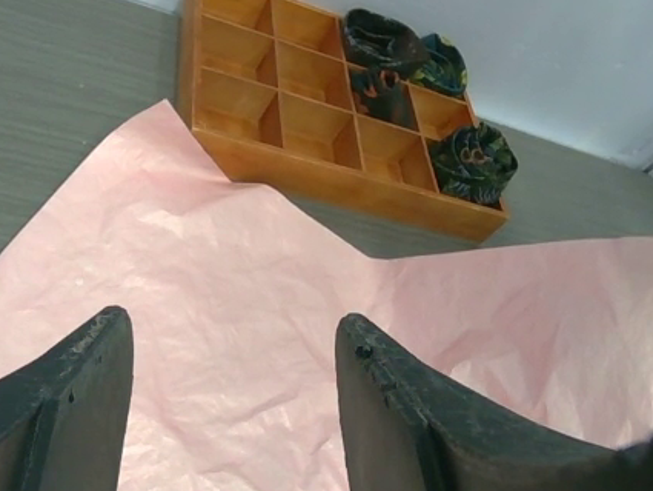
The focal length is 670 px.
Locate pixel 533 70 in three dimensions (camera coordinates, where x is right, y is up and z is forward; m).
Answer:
(0.260, 0.223, 0.885)

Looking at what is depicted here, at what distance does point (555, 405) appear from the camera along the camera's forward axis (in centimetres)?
46.9

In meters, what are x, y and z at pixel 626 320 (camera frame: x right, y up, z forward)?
(0.195, -0.050, 0.463)

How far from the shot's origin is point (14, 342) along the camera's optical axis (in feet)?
1.370

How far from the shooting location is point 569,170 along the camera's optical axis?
93.1cm

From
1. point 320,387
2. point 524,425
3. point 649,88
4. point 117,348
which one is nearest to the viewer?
point 524,425

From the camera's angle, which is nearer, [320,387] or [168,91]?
[320,387]

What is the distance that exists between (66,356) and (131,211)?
435mm

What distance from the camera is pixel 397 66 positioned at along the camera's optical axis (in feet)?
2.448

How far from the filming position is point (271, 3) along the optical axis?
738 millimetres

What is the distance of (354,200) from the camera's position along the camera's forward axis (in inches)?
25.64

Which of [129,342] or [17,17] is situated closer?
[129,342]

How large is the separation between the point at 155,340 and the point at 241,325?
0.074 m

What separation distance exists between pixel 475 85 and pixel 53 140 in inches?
22.19

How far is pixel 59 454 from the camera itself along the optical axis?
0.086 meters

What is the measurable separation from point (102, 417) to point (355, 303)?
485mm

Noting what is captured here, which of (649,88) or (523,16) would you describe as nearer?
(523,16)

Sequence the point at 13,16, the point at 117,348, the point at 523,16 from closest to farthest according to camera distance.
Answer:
the point at 117,348, the point at 13,16, the point at 523,16

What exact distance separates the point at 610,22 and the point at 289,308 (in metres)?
0.571

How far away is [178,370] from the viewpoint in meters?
0.467

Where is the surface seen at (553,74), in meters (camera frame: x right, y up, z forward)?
(0.287, 0.219, 0.895)

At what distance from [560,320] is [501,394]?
66 mm

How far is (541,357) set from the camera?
48.7 cm
